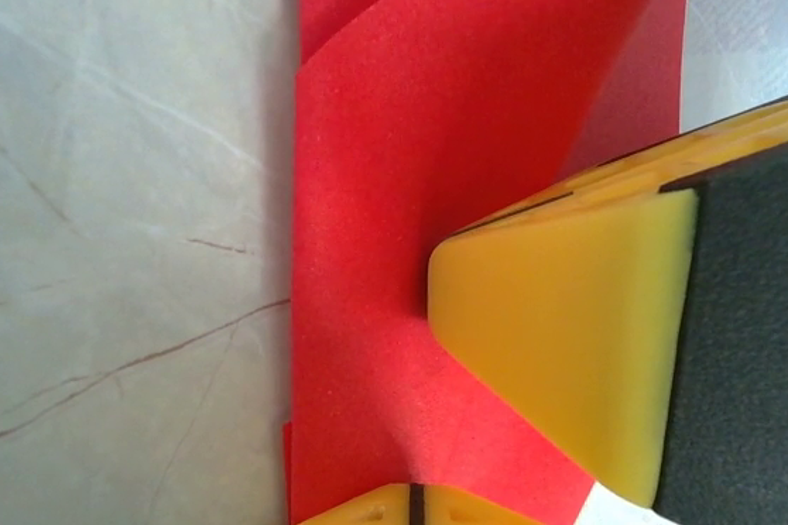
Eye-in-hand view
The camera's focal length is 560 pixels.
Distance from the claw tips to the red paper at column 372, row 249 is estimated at 4.7 cm.
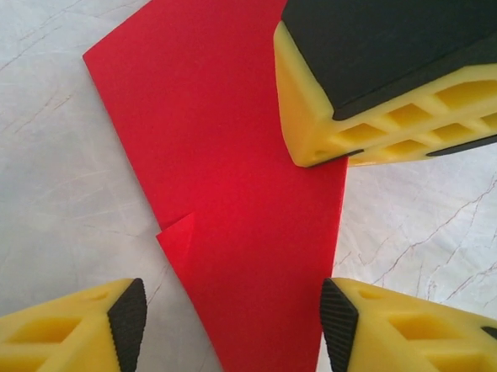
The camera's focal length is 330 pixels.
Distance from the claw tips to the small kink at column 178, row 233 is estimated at 4.3 cm.
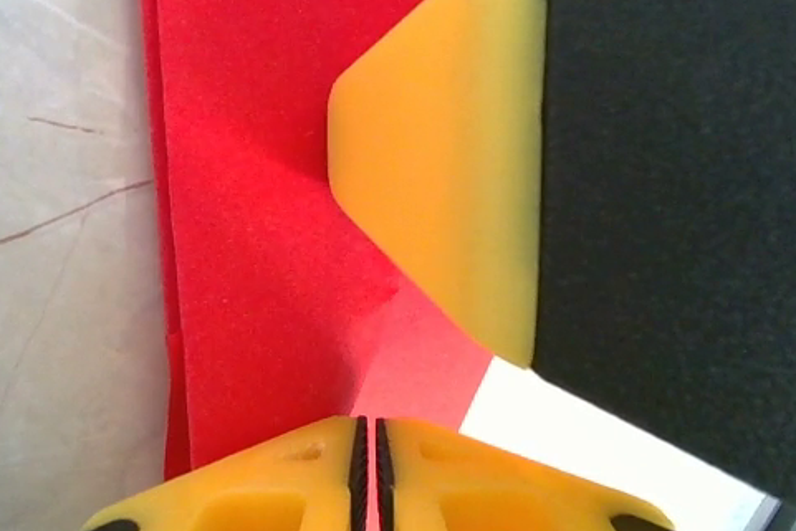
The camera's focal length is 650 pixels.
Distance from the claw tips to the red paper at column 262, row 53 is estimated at 5.7 cm.
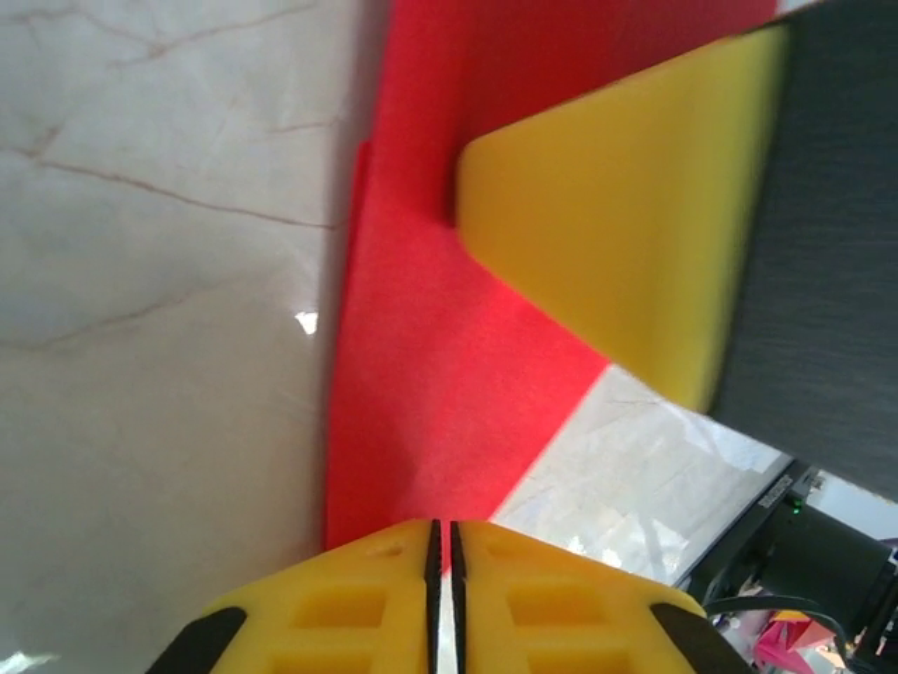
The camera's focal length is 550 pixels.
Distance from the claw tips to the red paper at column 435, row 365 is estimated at 3.1 cm.
